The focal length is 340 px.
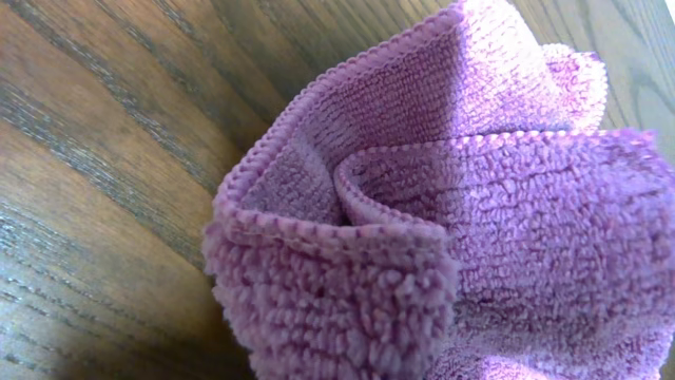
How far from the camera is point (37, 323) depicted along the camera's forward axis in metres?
0.07

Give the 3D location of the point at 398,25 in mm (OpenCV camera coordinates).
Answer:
(20, -58, 120)

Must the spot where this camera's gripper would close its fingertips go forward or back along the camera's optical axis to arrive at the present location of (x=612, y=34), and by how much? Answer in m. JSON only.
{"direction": "forward", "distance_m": 0.118}

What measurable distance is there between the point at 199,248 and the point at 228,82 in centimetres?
4.3

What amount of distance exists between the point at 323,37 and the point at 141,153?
61 mm

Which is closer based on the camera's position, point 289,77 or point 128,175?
point 128,175

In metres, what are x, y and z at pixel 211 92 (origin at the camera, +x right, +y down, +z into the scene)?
(-0.032, -0.025, 0.086)

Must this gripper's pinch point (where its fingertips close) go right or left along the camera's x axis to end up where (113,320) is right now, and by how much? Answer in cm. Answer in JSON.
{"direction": "left", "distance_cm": 4.8}

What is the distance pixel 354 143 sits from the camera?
0.280 ft

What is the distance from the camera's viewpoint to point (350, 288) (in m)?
0.06

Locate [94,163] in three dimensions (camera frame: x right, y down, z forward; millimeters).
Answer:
(-53, -6, 73)

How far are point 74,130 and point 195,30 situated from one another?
36 mm

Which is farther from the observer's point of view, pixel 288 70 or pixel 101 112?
pixel 288 70

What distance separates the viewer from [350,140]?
85 millimetres

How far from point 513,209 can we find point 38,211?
0.317ft

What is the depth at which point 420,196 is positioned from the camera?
0.08 meters

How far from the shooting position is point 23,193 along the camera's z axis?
0.07 meters

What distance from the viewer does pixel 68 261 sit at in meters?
0.07

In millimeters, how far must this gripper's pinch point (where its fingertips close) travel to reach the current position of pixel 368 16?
94

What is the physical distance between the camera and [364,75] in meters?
0.08

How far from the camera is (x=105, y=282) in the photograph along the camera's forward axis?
2.87 inches

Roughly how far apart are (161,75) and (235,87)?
0.02 meters

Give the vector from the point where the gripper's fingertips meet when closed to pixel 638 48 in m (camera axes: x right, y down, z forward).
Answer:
(0.206, -0.132, 0.138)

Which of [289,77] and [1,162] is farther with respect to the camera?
[289,77]

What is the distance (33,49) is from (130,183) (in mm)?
32
